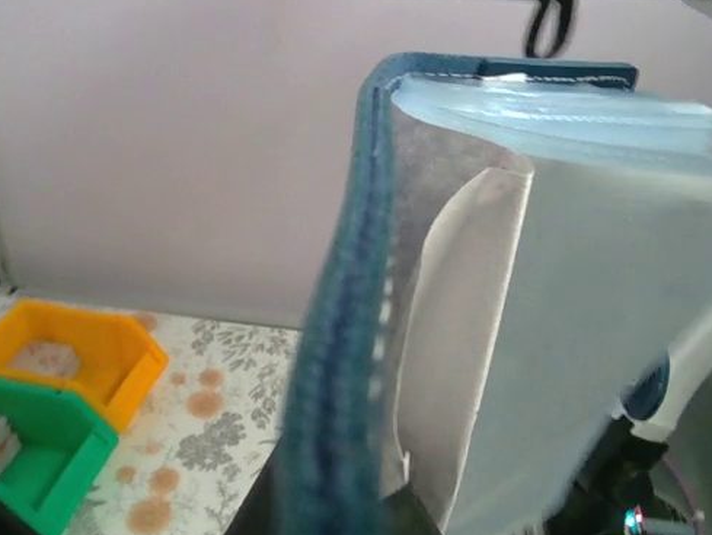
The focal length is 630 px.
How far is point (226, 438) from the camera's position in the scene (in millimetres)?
666

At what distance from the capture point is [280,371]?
756 millimetres

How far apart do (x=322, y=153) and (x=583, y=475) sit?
45.0 cm

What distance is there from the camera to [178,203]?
81.9 centimetres

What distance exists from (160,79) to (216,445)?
426 mm

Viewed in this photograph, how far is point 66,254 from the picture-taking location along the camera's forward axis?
87.8cm

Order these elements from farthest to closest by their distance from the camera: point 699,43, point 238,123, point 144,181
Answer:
point 144,181 → point 238,123 → point 699,43

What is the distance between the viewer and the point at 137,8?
69.2cm

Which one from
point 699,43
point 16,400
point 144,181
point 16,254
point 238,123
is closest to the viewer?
point 16,400

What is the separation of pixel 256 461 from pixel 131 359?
0.20 metres

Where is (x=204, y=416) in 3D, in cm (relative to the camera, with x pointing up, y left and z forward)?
(-16.1, 16.6, 68.6)

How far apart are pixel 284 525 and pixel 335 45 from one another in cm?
69.1

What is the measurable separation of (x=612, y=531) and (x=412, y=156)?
578 mm

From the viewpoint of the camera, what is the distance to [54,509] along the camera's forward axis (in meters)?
0.53

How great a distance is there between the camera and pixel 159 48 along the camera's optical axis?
0.71 m

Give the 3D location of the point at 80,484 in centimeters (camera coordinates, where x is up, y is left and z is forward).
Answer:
(-19.6, 25.0, 56.5)

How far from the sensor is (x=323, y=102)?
2.406 ft

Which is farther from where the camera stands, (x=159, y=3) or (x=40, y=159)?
(x=40, y=159)

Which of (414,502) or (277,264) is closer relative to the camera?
(414,502)

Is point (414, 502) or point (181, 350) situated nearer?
point (414, 502)

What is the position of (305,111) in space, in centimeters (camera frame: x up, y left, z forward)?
(18.6, 6.1, 74.1)

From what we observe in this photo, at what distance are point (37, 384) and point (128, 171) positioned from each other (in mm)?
312

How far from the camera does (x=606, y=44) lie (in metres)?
0.66
